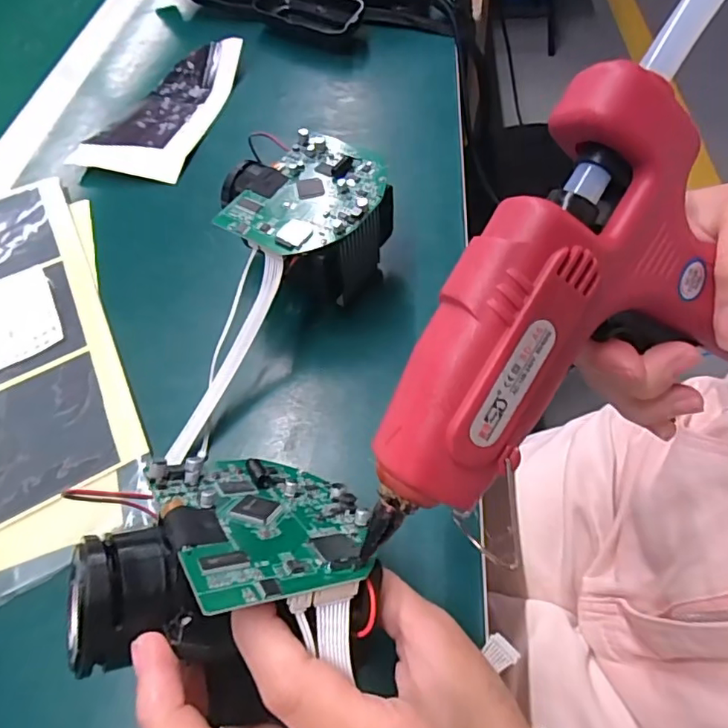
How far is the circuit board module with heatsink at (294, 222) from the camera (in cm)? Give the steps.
Edge pixels: (231, 173), (372, 279)
True span ≈ 10.7 cm
Apparent span = √((372 − 231)² + (279 − 173)²) = 176 px
Focal length ≈ 530 px
Distance = focal length × true span ÷ apparent span = 530 × 10.7 ÷ 176 = 32.2 cm
